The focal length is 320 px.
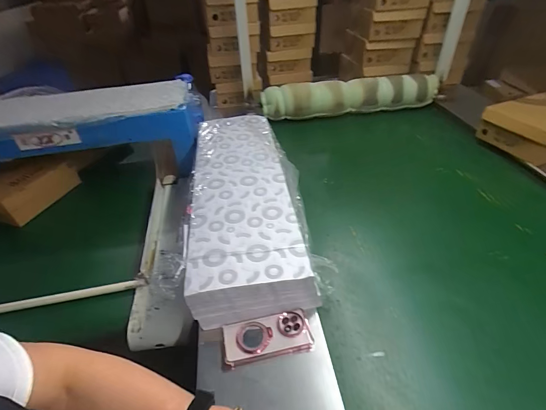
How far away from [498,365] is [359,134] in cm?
101.3

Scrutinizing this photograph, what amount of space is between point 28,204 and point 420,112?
60.67 inches

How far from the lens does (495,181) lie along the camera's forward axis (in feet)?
3.991

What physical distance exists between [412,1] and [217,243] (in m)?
1.431

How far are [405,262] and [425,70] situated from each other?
1.241 m

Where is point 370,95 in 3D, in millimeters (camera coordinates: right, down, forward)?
(426, -478, 1376)

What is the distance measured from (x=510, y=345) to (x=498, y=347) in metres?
0.025

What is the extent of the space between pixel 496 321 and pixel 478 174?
2.659 feet

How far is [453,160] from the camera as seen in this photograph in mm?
1302

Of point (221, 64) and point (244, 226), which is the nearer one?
point (244, 226)

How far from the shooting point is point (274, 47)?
4.741 feet

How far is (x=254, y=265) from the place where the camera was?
2.039 ft

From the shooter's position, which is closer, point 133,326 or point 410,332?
point 410,332

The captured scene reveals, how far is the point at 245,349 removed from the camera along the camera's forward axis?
56.4cm

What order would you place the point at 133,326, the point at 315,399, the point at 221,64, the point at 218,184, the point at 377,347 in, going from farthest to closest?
the point at 221,64 > the point at 218,184 > the point at 133,326 > the point at 377,347 > the point at 315,399

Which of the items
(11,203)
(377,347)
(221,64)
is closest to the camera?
(377,347)

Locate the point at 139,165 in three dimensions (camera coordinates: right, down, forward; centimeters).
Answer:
(-50.8, -15.1, 120.6)

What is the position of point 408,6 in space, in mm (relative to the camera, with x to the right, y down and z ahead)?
(611, -893, 1423)

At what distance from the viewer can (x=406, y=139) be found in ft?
4.427

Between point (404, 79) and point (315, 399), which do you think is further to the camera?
point (404, 79)

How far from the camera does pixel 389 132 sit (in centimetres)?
136.8

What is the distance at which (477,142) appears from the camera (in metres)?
1.206

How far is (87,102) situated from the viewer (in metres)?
1.116
